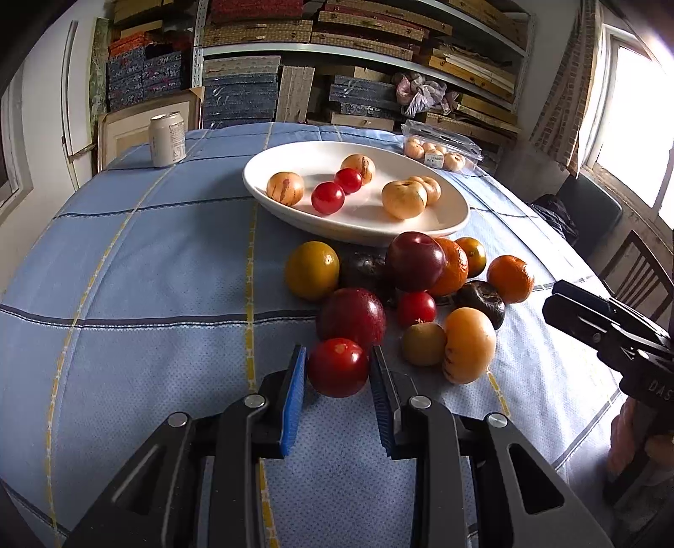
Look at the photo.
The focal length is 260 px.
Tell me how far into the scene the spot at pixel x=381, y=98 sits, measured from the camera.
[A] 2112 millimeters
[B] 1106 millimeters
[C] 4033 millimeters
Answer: [B] 1106 millimeters
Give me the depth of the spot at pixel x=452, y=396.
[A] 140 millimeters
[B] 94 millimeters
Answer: [A] 140 millimeters
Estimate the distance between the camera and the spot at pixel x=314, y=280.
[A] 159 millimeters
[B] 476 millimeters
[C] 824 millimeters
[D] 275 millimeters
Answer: [A] 159 millimeters
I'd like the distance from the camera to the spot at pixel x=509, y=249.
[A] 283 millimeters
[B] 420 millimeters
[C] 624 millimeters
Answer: [A] 283 millimeters
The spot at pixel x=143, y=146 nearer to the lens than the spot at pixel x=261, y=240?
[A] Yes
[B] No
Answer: [B] No
